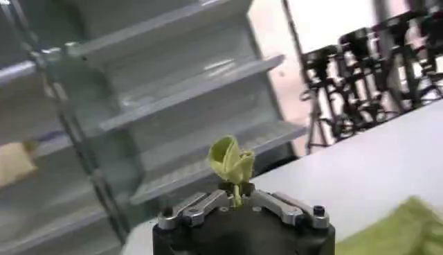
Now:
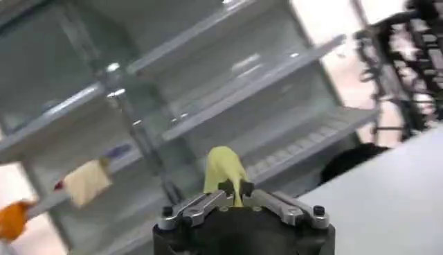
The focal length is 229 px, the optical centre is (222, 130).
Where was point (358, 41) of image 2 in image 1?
[302, 63]
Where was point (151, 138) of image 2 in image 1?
[86, 126]
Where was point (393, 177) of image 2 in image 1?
[283, 185]
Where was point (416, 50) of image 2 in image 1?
[343, 79]
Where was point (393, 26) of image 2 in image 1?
[329, 56]
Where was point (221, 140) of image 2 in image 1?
[164, 138]
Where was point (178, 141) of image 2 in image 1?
[119, 134]
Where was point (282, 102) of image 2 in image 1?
[229, 108]
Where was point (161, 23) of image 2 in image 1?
[119, 12]
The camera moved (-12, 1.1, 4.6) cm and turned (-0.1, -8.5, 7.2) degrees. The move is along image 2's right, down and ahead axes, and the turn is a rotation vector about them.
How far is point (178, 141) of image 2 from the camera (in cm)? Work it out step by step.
In image 1: (119, 134)
Lens distortion: small
With the camera's turn undone = (119, 134) rotated by (0.1, 8.5, -7.2) degrees = (159, 144)
Parallax in x = 159 - 178 = -19 px
Pixels from centre = 159 - 222 = -63 px
Depth = (focal length * move right - pixels from centre * move ahead) / parallax = (229 * (-12) - (-63) * 4.6) / (-19) = (-2748 - (-289.8)) / (-19) = -2458.2 / (-19) = 129.4 cm
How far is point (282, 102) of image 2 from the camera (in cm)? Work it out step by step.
In image 1: (229, 108)
Lens distortion: small
With the camera's turn undone = (229, 108) rotated by (0.1, 8.5, -7.2) degrees = (260, 104)
Parallax in x = 260 - 282 = -22 px
Pixels from centre = 260 - 222 = 38 px
Depth = (focal length * move right - pixels from centre * move ahead) / parallax = (229 * (-12) - 38 * 4.6) / (-22) = (-2748 - 174.8) / (-22) = -2922.8 / (-22) = 132.9 cm
